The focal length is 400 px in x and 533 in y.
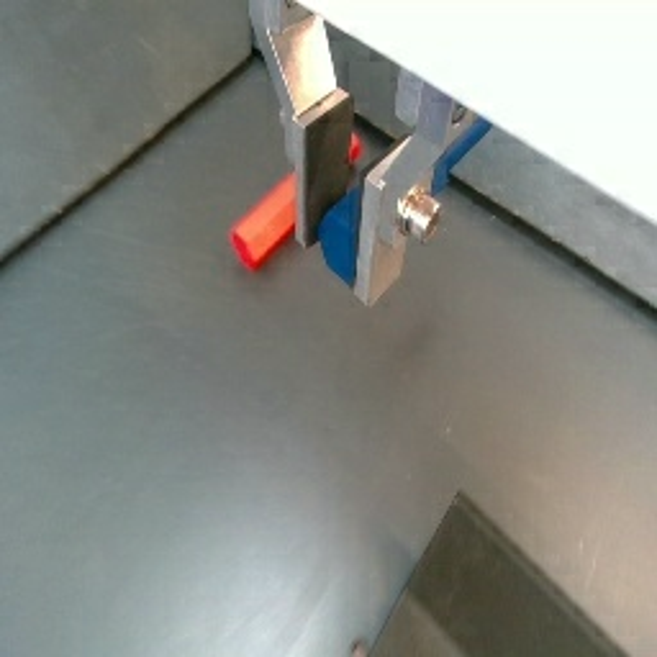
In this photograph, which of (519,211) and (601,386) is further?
(519,211)

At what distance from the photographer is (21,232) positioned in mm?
256

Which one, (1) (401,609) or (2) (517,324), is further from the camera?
(2) (517,324)

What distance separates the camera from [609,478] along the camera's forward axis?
18.7cm

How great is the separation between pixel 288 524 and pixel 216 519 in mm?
34

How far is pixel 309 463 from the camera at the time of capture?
0.643 ft

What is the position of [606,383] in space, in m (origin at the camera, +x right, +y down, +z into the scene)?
(0.149, 0.021, 0.208)

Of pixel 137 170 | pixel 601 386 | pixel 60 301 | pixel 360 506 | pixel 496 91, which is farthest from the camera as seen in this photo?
pixel 137 170

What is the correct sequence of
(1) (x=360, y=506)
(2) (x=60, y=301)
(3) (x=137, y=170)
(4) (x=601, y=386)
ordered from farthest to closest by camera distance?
1. (3) (x=137, y=170)
2. (2) (x=60, y=301)
3. (4) (x=601, y=386)
4. (1) (x=360, y=506)

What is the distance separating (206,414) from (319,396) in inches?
2.33

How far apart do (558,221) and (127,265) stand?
26.5cm

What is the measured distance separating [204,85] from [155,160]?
6.3 cm

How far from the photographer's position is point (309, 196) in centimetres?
14.0

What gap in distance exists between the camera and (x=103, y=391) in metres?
0.216

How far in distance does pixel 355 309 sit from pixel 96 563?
0.522 ft

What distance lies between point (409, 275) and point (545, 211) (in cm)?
8.7

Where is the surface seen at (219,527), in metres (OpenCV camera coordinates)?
(-0.047, 0.068, 0.185)

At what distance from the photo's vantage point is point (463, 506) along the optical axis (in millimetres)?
148

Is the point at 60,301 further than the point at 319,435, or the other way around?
the point at 60,301

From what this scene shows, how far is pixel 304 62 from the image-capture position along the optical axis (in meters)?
0.123

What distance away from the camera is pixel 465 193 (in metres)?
0.268

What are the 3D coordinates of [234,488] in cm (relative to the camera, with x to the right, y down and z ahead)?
(-4.1, 5.7, 19.2)

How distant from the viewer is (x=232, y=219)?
26.6 cm
